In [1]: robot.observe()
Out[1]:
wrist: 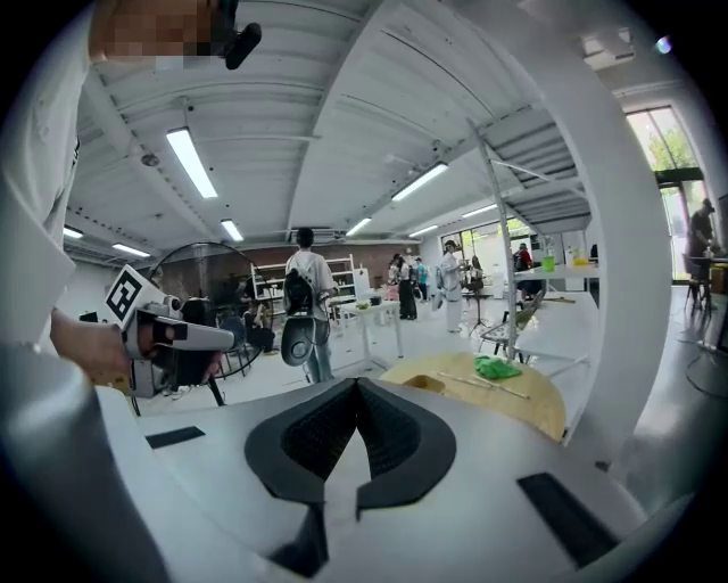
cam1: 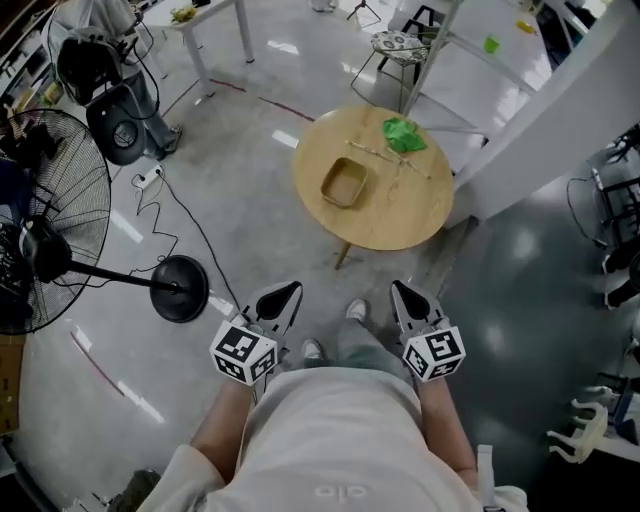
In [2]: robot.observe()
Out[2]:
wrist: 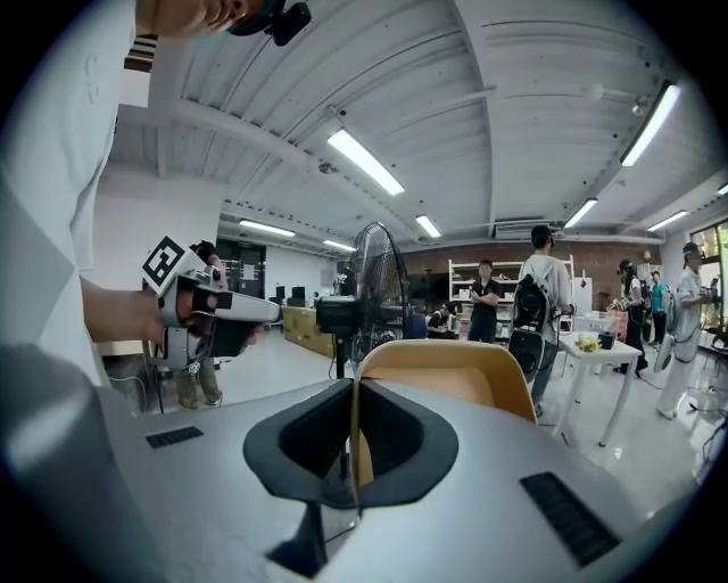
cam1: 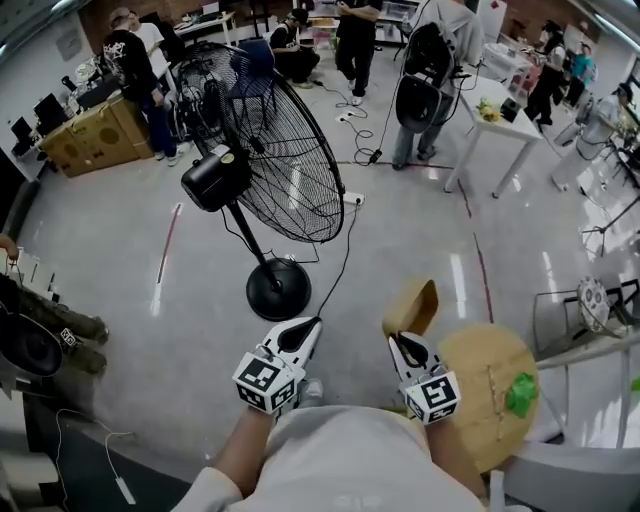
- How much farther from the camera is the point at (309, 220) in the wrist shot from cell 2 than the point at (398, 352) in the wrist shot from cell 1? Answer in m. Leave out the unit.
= 1.66
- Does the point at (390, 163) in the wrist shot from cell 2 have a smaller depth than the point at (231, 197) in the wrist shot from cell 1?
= Yes.
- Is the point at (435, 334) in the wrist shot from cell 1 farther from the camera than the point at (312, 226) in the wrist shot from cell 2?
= No.
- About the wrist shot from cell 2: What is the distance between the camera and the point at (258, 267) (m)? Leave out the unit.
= 4.58
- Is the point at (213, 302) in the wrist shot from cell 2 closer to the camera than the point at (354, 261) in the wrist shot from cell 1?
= Yes.
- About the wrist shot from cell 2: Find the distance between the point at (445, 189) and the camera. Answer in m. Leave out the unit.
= 2.54
